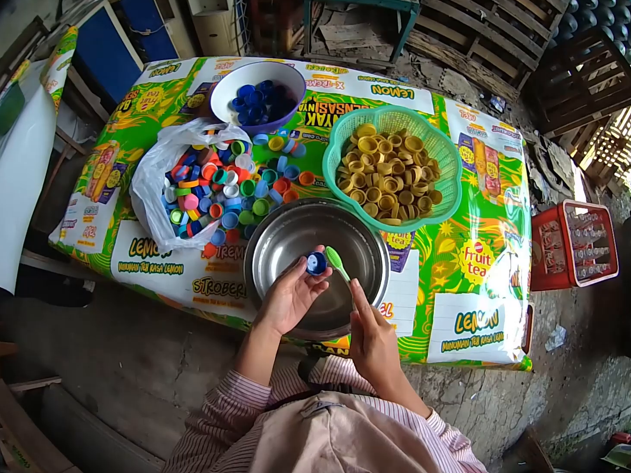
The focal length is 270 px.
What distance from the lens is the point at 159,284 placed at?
470 millimetres

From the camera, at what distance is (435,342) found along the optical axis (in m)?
0.447

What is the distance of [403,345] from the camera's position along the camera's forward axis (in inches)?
17.78

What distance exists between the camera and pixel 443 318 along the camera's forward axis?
45.7cm

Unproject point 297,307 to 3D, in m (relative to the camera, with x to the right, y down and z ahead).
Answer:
(-0.026, 0.098, 0.359)

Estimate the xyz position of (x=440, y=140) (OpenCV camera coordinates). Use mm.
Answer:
(251, -199, 474)

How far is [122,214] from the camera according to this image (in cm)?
50.5

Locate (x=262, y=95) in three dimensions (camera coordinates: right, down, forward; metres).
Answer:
(-0.127, -0.332, 0.555)

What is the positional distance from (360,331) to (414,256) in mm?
232

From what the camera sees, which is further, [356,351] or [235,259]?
[235,259]

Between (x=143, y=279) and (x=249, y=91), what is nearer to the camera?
(x=143, y=279)

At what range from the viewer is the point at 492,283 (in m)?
0.470

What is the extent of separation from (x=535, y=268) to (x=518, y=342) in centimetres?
40.0

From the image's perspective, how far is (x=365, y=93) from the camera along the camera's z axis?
0.592 metres

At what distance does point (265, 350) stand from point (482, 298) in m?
0.435

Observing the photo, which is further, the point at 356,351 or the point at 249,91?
the point at 249,91

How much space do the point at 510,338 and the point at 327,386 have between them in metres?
0.430

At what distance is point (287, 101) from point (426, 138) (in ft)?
1.061

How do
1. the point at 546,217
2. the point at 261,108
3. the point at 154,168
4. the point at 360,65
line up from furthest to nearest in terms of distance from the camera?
the point at 360,65 > the point at 546,217 > the point at 261,108 > the point at 154,168

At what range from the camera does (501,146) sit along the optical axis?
56.5 cm

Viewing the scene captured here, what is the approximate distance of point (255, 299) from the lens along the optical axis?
0.405 meters

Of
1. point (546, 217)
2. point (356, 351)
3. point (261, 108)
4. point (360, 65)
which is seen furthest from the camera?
point (360, 65)

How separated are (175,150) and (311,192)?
0.294 m
